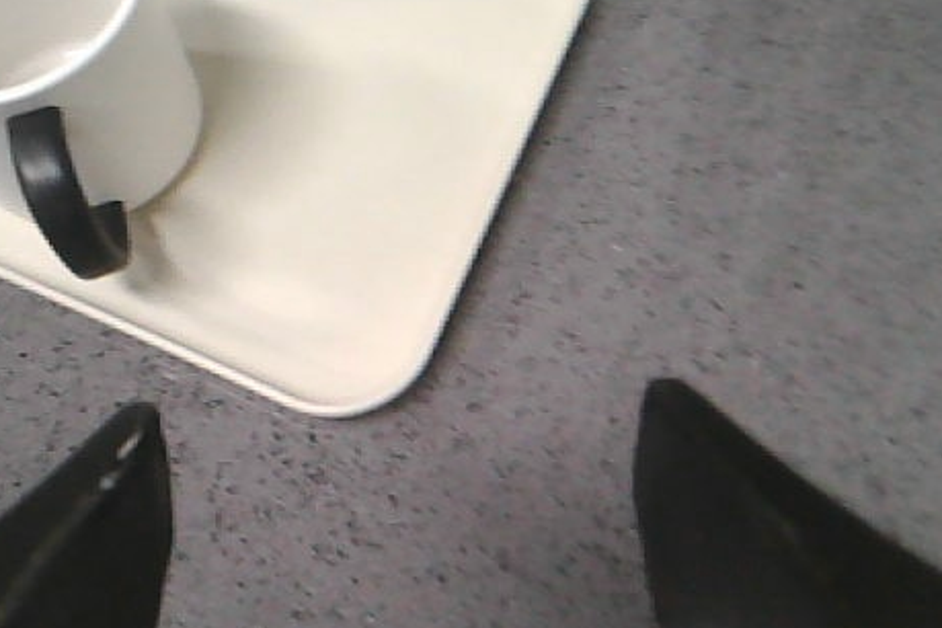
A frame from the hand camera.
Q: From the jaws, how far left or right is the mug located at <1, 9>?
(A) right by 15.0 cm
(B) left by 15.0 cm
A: B
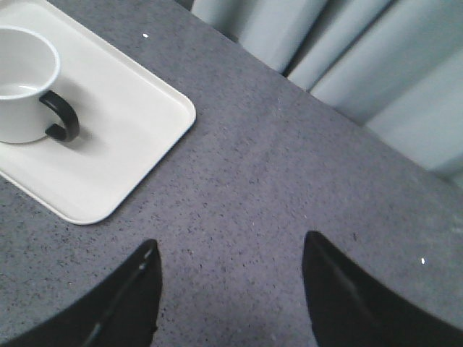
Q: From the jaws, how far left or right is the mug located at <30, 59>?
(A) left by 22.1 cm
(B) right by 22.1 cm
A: A
